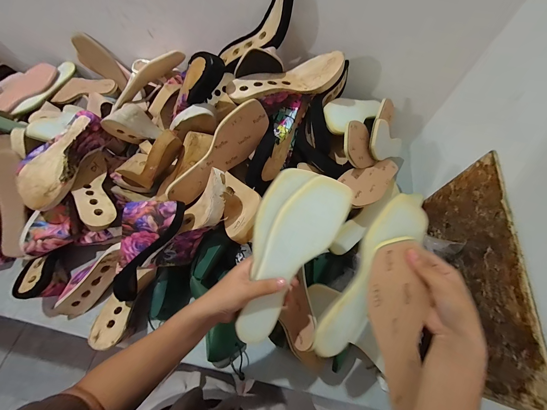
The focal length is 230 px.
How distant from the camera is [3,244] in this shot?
0.527 metres

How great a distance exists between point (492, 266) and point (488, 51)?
42.2 centimetres

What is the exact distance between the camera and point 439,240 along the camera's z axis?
41.6 cm

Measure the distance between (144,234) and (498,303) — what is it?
559 mm

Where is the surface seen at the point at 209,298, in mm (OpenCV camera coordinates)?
(-82, 119, 298)

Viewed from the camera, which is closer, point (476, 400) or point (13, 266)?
point (476, 400)

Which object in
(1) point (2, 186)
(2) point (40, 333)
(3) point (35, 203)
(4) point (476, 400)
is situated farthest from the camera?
(2) point (40, 333)

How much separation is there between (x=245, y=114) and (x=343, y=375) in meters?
0.553

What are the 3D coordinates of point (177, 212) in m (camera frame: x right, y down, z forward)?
(-0.163, 0.013, 0.399)

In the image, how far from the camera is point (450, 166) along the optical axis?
524 mm

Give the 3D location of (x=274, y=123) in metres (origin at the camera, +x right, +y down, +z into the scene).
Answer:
(0.002, -0.170, 0.492)

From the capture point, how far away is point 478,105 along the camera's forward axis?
0.471m

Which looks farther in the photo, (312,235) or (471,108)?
(471,108)

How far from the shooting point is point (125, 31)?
612 mm

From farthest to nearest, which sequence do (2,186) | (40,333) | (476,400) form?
(40,333), (2,186), (476,400)

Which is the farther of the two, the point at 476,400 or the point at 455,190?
the point at 455,190

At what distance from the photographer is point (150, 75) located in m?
0.598

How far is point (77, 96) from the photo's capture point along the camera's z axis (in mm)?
723

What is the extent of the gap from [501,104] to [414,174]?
0.287 metres

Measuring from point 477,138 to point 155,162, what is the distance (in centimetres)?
61.7

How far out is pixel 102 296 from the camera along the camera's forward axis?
53.0 cm

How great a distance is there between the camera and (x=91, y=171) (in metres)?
0.559

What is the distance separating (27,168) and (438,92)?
3.020 feet
